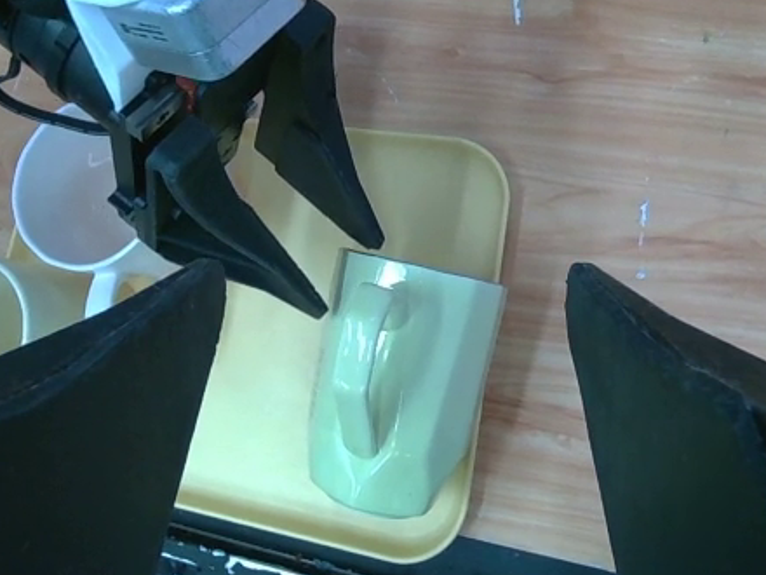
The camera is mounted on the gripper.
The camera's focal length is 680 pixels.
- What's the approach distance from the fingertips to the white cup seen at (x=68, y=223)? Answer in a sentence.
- The remaining forward travel before the fingers are even with the white cup seen at (x=68, y=223) is 13.3 cm.
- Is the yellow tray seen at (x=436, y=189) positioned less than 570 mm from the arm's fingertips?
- Yes.
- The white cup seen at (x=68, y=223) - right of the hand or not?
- No.
